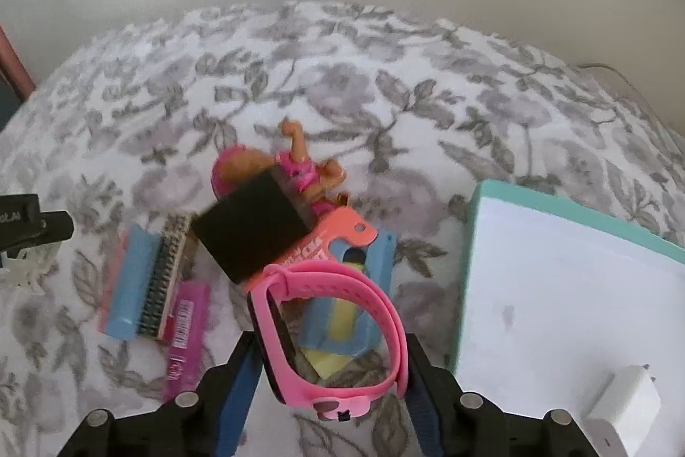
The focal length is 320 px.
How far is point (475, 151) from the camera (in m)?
0.197
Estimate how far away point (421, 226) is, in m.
0.177
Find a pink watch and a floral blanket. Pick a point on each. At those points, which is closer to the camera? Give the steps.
Pink watch: pixel (306, 279), depth: about 11.9 cm
Floral blanket: pixel (424, 111), depth: about 21.6 cm
Compare the depths: 11.9 < 21.6
Closer: pink watch
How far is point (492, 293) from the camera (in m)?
0.154
